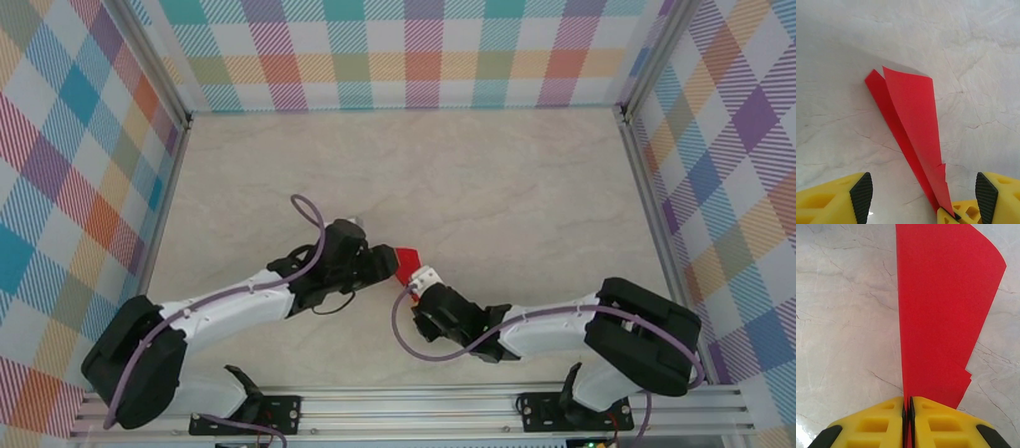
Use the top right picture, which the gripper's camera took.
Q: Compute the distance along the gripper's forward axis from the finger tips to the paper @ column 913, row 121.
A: 9.3 cm.
